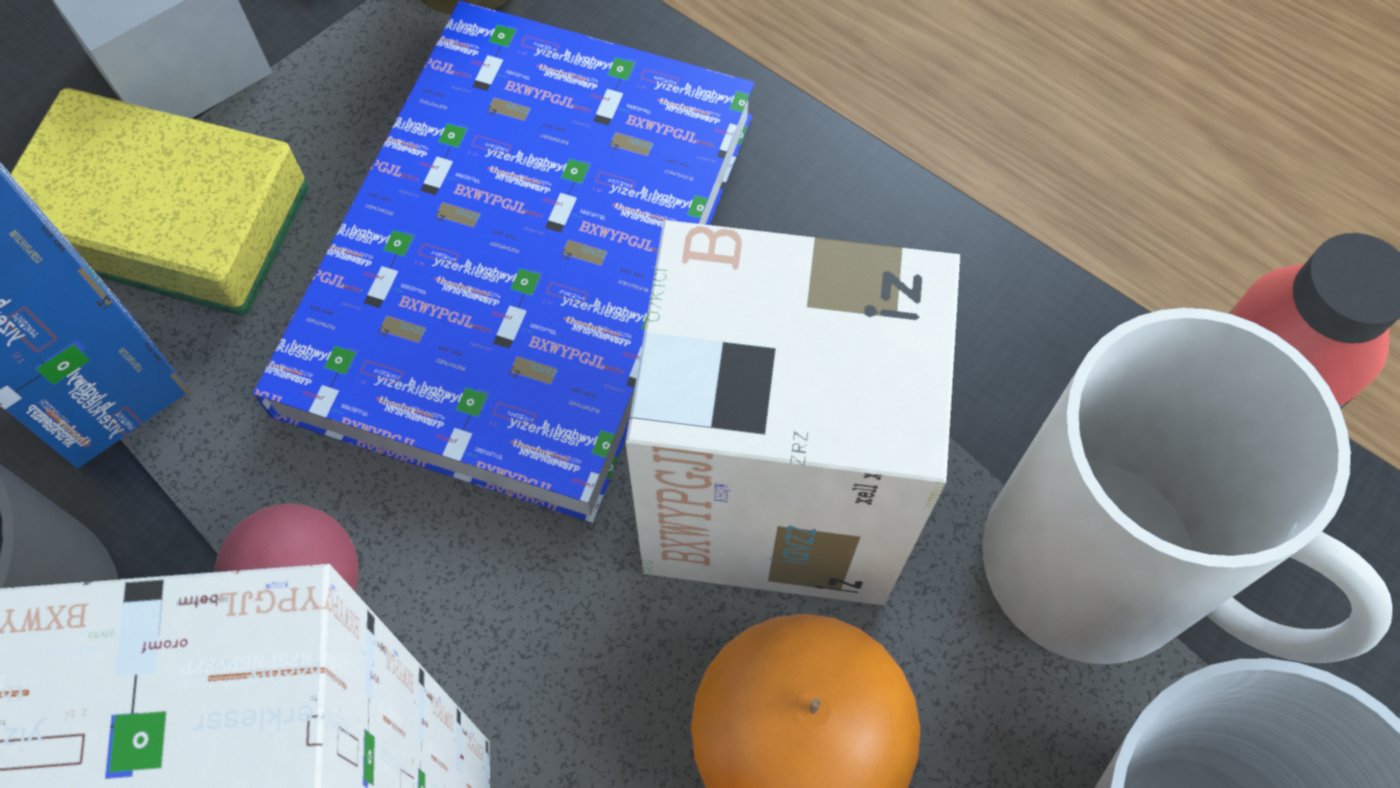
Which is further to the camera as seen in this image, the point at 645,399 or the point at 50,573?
the point at 50,573

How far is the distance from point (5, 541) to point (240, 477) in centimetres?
9.7

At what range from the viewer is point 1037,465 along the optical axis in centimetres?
38.1

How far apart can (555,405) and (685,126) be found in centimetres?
12.5

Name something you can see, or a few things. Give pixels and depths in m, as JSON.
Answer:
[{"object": "mug", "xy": [1192, 477], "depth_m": 0.435}, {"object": "sponge", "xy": [163, 198], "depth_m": 0.477}]

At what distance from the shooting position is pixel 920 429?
0.339 metres

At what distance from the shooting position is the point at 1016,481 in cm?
41.0

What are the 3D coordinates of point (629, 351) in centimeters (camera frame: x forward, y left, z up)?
(46.0, 2.5, 1.5)

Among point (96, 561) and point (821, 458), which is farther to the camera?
point (96, 561)

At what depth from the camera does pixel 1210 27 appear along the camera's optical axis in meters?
1.348

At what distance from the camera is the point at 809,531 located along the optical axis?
0.384 metres

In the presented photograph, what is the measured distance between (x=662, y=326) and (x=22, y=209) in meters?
0.182

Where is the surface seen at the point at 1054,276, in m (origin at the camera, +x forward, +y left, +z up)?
(0.500, -0.136, 0.045)

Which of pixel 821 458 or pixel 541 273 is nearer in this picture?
pixel 821 458

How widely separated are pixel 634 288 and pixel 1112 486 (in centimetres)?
18.4

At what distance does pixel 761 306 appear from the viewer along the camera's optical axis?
0.353m

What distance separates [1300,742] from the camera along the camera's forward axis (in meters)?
0.376

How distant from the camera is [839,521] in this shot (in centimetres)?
37.2
